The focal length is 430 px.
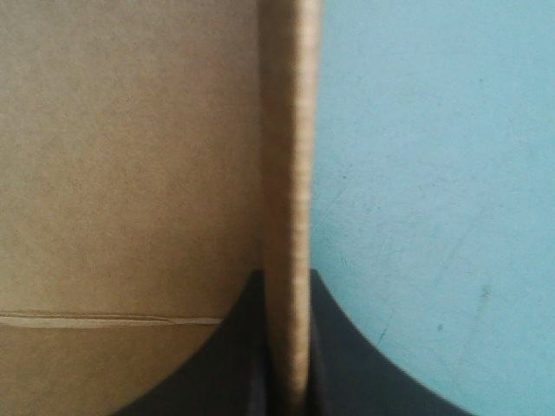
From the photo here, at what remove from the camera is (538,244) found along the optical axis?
289 millimetres

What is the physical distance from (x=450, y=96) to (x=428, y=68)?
25mm

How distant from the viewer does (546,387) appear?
0.279 metres

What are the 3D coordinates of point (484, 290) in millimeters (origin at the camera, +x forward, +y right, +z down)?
(286, 137, 68)

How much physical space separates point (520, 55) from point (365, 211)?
15.6 centimetres

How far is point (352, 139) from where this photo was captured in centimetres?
29.6

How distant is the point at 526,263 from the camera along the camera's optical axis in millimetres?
288

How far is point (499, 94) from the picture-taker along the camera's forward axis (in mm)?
300

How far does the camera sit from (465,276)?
287 millimetres

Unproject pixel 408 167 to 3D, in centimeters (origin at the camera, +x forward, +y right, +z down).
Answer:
(29.4, 9.1, -1.4)

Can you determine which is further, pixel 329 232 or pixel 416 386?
pixel 329 232

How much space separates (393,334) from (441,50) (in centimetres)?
19.7

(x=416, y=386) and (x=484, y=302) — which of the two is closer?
(x=416, y=386)

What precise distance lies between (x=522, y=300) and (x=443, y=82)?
155mm

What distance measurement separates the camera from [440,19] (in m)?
0.305

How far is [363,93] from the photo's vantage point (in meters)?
0.299

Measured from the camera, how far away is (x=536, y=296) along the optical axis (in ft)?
0.936

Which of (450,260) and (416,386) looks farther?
(450,260)

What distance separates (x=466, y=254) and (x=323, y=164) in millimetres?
113

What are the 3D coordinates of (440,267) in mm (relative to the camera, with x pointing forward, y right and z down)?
(287, 109, 53)

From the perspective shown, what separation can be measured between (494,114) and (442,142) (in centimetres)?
4.1
